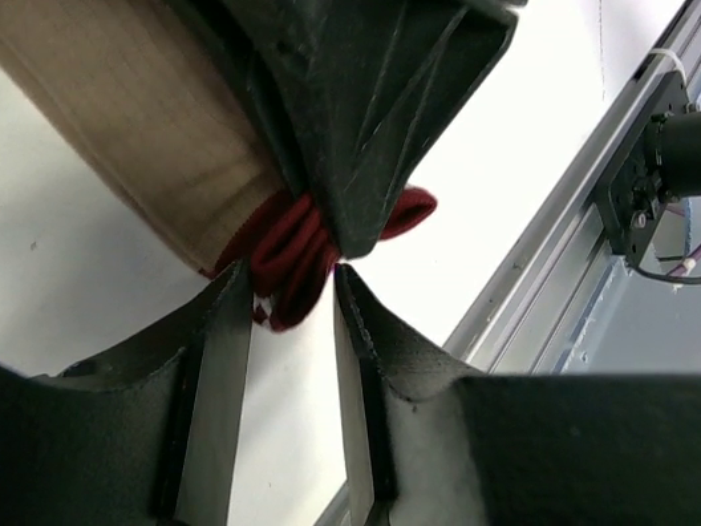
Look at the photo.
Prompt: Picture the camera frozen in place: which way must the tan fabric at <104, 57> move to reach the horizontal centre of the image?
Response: Right

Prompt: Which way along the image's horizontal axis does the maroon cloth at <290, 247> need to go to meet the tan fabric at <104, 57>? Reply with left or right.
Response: Left

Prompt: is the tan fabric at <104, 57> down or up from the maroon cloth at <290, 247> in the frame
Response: Up

